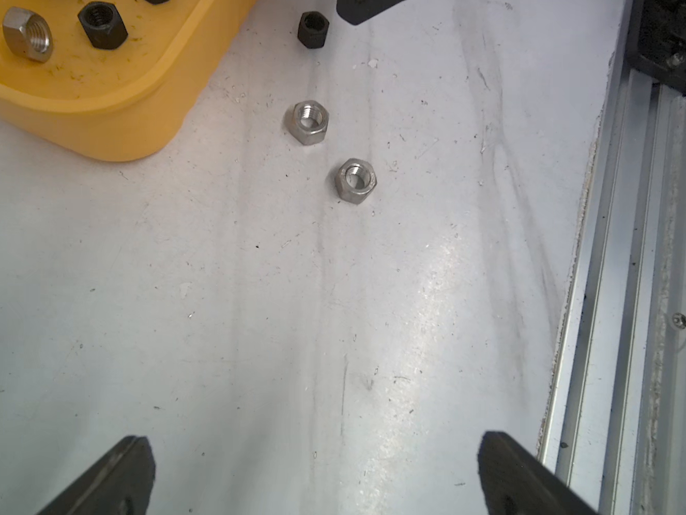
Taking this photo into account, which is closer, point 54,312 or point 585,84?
point 54,312

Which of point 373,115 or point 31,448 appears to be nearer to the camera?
point 31,448

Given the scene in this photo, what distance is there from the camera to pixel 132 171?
19.2cm

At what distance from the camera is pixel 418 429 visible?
207mm

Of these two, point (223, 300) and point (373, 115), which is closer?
point (223, 300)

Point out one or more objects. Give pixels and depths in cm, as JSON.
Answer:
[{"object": "metal rail", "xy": [631, 313], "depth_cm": 27.0}]

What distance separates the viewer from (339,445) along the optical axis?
0.632ft

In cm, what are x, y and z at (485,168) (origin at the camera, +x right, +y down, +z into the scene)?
(10.1, -6.0, 26.5)

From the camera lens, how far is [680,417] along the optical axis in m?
0.260

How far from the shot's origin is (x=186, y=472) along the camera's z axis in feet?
0.552

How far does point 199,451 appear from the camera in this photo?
0.564ft

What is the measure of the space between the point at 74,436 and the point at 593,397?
30.2 centimetres

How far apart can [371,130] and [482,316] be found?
0.448 feet

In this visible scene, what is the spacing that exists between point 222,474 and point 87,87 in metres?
0.223

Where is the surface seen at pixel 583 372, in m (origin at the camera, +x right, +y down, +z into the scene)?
(0.152, 0.069, 0.247)

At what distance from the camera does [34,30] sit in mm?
179

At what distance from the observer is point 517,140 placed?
0.280 m

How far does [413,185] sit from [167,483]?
0.217 metres
